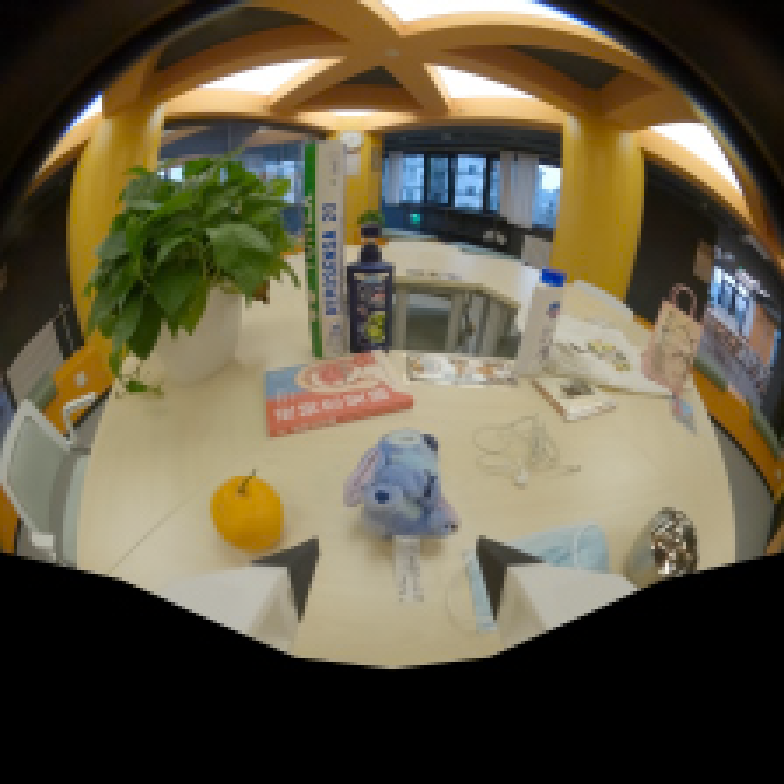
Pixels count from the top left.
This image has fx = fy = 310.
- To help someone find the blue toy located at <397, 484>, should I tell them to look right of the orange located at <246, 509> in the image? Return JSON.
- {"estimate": "yes"}
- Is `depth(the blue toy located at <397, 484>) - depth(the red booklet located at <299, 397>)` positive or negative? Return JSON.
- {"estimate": "negative"}
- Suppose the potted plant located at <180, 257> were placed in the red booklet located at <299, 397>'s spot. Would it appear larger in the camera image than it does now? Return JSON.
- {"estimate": "no"}
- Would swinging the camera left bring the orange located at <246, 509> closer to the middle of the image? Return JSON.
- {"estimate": "yes"}
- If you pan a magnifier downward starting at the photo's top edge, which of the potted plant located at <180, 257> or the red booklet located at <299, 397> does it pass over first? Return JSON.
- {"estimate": "the potted plant"}
